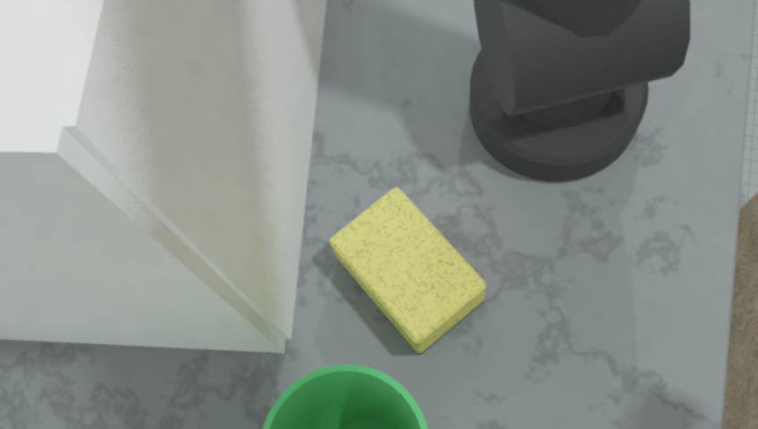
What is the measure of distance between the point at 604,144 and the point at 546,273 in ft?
0.294

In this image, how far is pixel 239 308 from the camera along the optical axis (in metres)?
0.390

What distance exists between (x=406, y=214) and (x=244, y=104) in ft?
0.457

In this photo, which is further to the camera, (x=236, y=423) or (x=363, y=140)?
(x=363, y=140)

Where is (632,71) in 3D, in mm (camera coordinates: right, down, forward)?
(138, -78, 418)

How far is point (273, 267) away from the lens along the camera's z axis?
0.443 m

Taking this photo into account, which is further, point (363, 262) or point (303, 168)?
point (303, 168)

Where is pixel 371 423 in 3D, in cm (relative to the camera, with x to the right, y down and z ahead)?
(-0.5, 12.7, 46.8)

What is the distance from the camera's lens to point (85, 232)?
10.97 inches

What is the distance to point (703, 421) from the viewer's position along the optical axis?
0.454 metres

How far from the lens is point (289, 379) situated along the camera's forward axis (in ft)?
1.595

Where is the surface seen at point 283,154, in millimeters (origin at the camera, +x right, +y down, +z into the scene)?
(-57, -36, 461)

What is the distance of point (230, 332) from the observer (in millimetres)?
438

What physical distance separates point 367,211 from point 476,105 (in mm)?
103

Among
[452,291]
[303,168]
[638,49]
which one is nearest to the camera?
[638,49]

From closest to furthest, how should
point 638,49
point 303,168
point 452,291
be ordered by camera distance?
point 638,49 → point 452,291 → point 303,168

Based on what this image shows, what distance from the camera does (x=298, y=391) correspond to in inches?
14.73

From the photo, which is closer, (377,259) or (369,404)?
(369,404)

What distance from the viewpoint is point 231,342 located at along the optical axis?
470 millimetres

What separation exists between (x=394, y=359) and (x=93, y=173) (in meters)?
0.289

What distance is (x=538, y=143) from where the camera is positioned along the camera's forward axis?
0.489m

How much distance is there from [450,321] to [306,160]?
0.152 m

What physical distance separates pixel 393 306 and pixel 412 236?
0.045 meters
